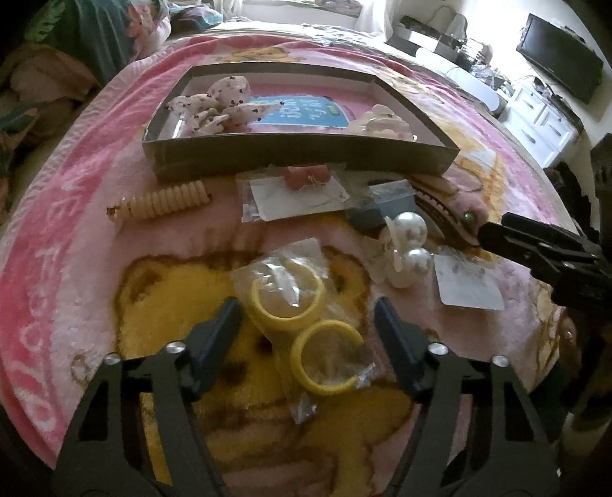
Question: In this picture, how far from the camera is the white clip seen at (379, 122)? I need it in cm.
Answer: 21 cm

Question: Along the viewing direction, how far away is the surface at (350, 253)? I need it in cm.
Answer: 15 cm

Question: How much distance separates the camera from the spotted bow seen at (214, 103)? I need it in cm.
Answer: 19 cm

